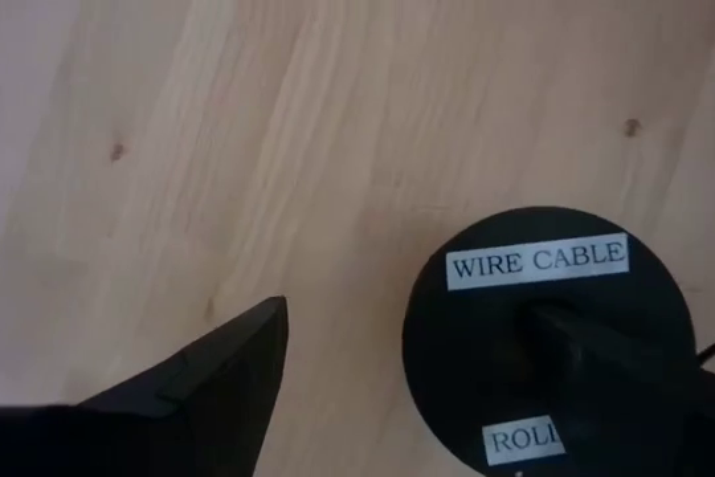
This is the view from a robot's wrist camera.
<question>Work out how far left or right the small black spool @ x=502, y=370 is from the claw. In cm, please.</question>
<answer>I need to move sideways to line up with the small black spool @ x=502, y=370, and the move is 2.4 cm right.</answer>
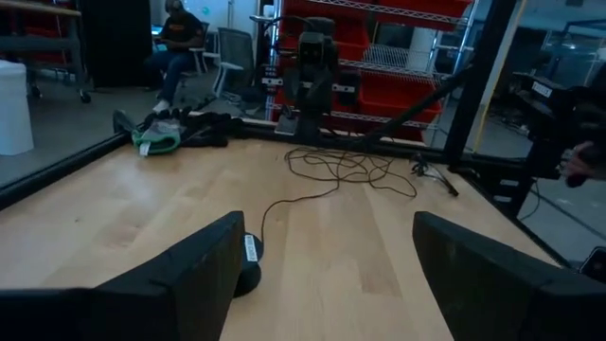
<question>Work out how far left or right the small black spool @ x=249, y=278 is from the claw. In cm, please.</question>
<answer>I need to move sideways to line up with the small black spool @ x=249, y=278, and the move is 6.4 cm left.</answer>
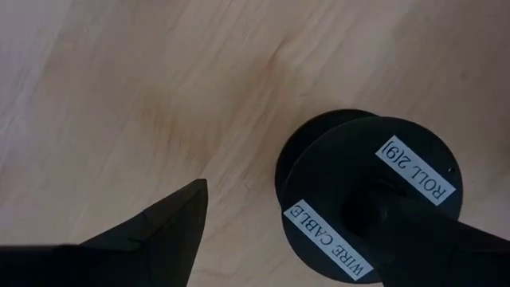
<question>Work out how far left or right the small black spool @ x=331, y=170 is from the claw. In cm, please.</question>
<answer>I need to move sideways to line up with the small black spool @ x=331, y=170, and the move is 1.7 cm right.</answer>
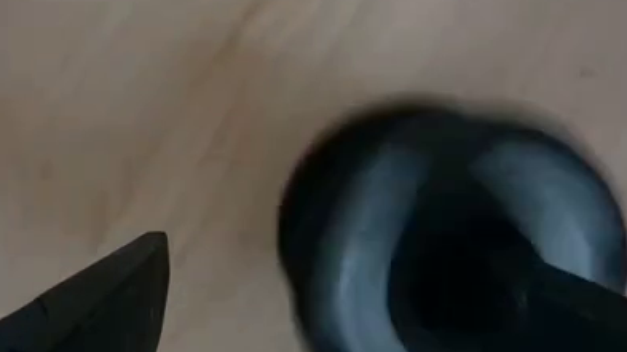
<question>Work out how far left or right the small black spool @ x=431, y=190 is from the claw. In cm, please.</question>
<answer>I need to move sideways to line up with the small black spool @ x=431, y=190, and the move is 1.8 cm right.</answer>
